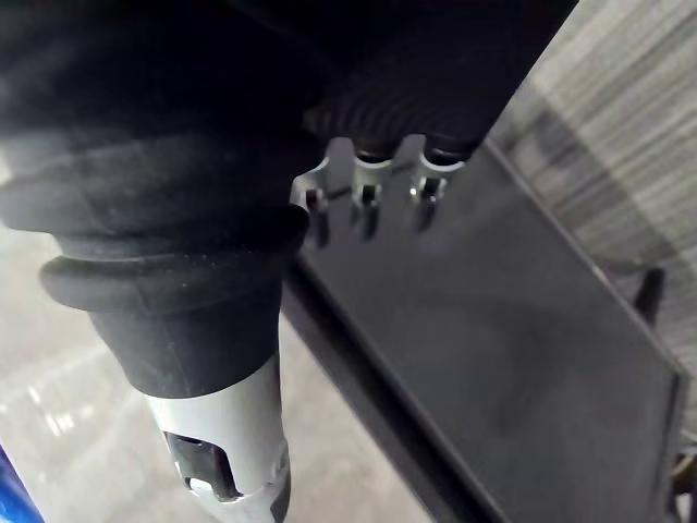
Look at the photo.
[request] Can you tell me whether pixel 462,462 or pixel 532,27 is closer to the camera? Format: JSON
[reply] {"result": "pixel 532,27"}
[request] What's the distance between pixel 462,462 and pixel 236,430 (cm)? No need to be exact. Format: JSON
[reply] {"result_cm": 22}
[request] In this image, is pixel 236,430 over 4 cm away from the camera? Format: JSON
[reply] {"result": true}
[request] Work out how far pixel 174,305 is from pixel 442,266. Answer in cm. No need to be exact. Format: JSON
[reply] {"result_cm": 29}
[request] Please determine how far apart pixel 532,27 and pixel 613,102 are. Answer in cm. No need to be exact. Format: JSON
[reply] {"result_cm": 64}
